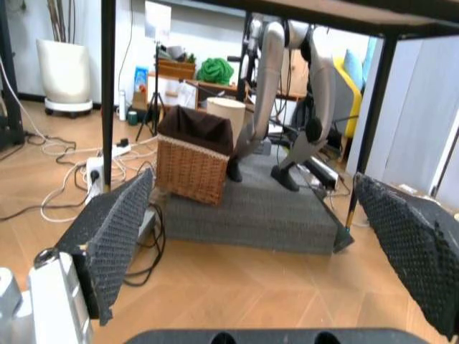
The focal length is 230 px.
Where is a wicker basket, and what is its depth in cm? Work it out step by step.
Pixel: (191, 171)
Edge pixels: (157, 161), (224, 181)
Size in pixels = √((224 − 157)² + (181 − 161)²) = 70 px
Real size ≈ 28.8 cm
Depth = focal length × real size / size in pixels = 230 × 28.8 / 70 = 94.6 cm
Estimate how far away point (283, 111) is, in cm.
256.0
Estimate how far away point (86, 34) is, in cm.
237.5
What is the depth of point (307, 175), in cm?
154.8
